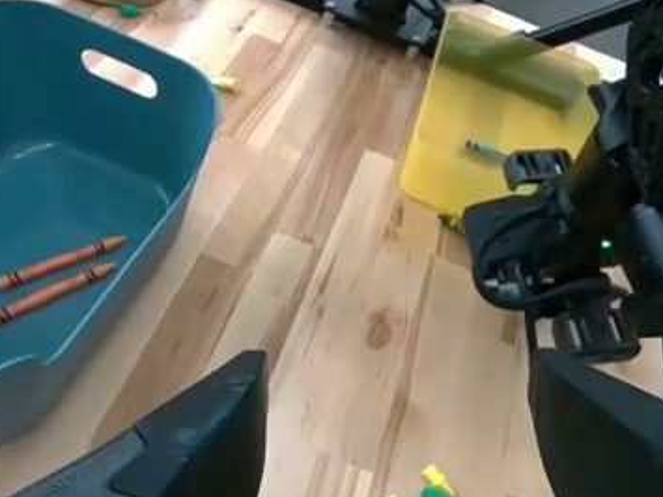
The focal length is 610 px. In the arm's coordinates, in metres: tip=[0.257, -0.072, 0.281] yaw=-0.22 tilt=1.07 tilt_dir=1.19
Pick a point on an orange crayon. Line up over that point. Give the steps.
Orange crayon: at (6, 281)
Spot straight below the gripper: below the picture
Gap right in the picture ≈ -0.178 m
Gap up in the picture ≈ 0.207 m
Picture right, in the arm's axes = (cos(yaw), sin(yaw)) = (cos(-0.22), sin(-0.22)) = (0.976, -0.218)
Picture up, in the arm's axes = (-sin(yaw), cos(yaw)) = (0.218, 0.976)
Move = gap right × picture right + gap up × picture up = -0.178 × (0.976, -0.218) + 0.207 × (0.218, 0.976) = (-0.129, 0.241) m
New position = tip + move = (0.257, -0.072) + (-0.129, 0.241) = (0.128, 0.169) m
Length of the move = √((-0.129)² + 0.241²) = 0.273 m
Lined up to begin with (within 0.02 m)? 0.273 ≥ 0.02, so no
